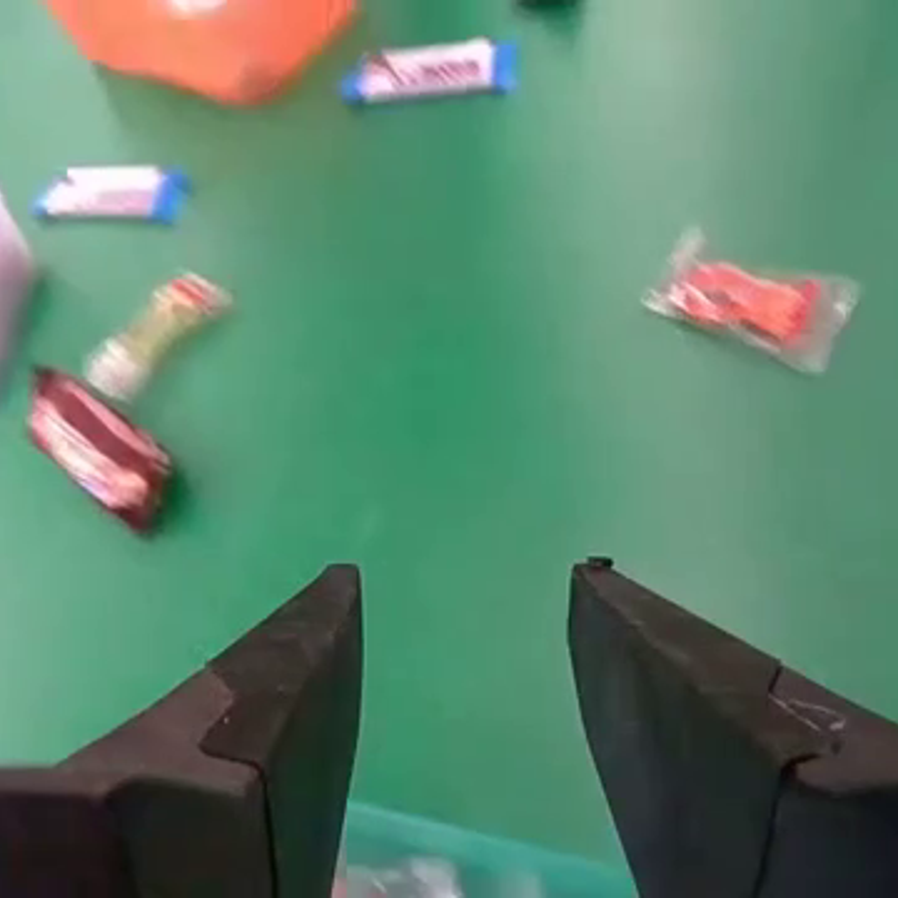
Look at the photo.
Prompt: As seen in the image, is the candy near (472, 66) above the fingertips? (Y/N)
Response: Y

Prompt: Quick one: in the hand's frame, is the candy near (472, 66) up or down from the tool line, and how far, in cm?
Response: up: 10.5 cm

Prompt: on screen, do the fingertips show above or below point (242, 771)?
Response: above

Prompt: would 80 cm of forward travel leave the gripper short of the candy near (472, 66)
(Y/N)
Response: N

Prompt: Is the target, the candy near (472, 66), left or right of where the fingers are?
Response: right

